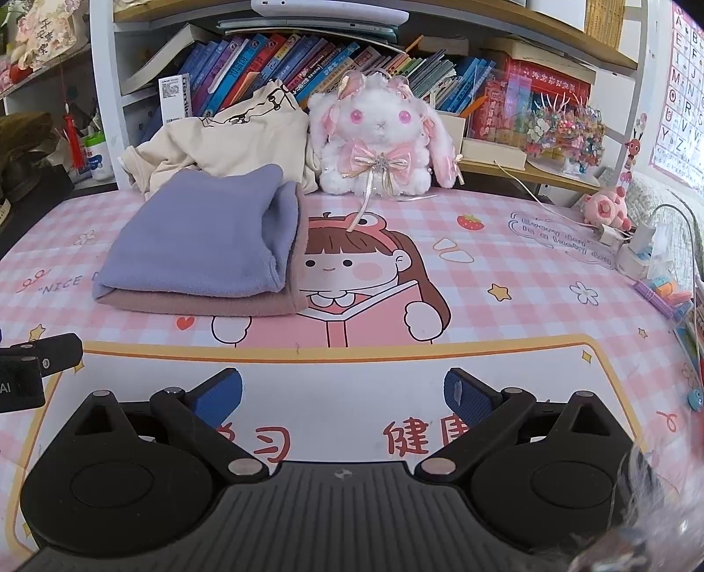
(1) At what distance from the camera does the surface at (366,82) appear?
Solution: 35.2 cm.
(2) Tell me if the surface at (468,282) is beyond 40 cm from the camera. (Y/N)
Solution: N.
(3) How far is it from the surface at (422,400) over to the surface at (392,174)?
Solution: 30.8 cm.
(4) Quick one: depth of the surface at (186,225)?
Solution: 29.4 cm.
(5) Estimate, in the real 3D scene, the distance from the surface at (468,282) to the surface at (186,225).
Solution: 28.4 cm.
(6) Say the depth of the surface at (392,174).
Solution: 41.7 cm.
